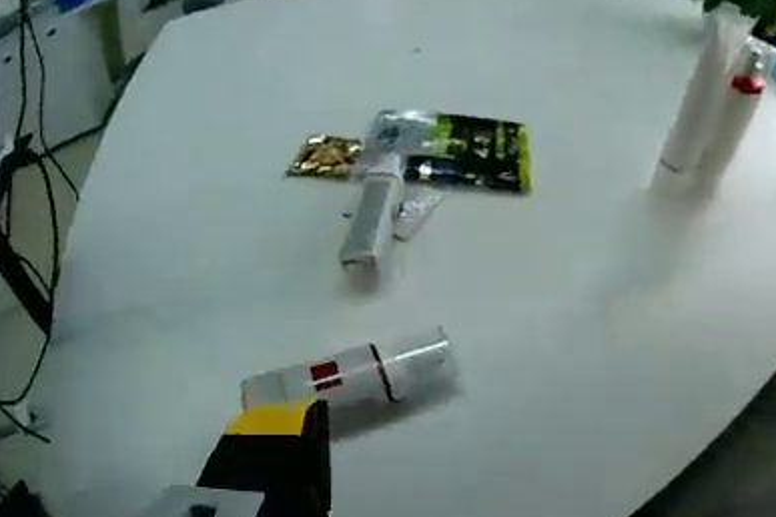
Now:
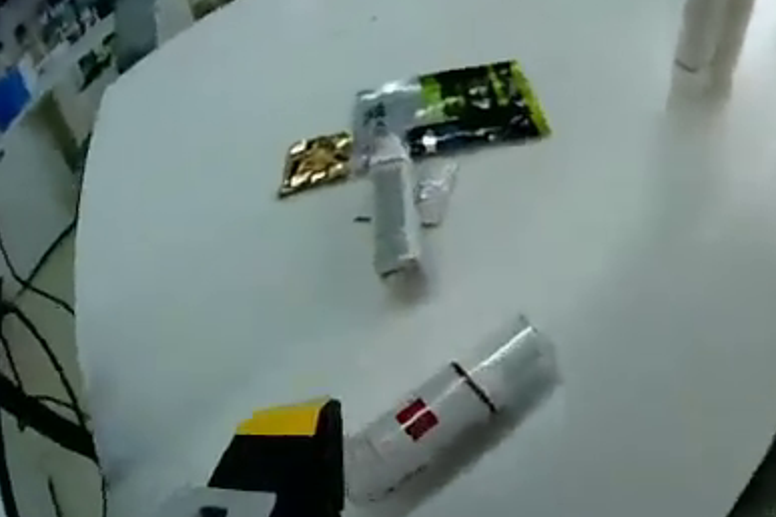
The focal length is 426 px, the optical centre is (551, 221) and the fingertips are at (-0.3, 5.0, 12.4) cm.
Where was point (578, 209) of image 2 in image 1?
[530, 262]
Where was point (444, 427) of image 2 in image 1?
[343, 391]
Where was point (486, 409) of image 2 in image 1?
[384, 393]
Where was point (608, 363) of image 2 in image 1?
[506, 392]
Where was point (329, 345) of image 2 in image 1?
[282, 307]
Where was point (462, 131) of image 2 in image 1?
[455, 170]
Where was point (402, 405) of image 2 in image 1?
[317, 361]
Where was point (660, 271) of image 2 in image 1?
[583, 333]
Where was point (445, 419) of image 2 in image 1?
[347, 386]
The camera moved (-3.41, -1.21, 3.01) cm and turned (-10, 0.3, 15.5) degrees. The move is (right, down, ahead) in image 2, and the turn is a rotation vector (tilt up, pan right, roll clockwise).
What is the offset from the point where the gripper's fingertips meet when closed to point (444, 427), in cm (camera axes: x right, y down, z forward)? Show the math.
Match in image 1: (343, 391)
Lens distortion: too large to triangulate
Depth ~ 16.3 cm
Right of the camera ~ -4.6 cm
Down from the camera ~ 8.8 cm
Offset = (right, down, depth) - fingertips = (-4.6, 8.8, 16.3) - (-0.3, 5.0, 12.4) = (-4.3, 3.8, 3.9) cm
If I closed now, would that point be between the fingertips? no
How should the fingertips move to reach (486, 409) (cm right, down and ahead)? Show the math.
Match in image 1: (384, 393)
Lens distortion: too large to triangulate
Depth ~ 17.4 cm
Right of the camera ~ -2.9 cm
Down from the camera ~ 8.3 cm
Offset = (right, down, depth) - fingertips = (-2.9, 8.3, 17.4) - (-0.3, 5.0, 12.4) = (-2.6, 3.3, 5.0) cm
If I closed now, would that point be between the fingertips? no
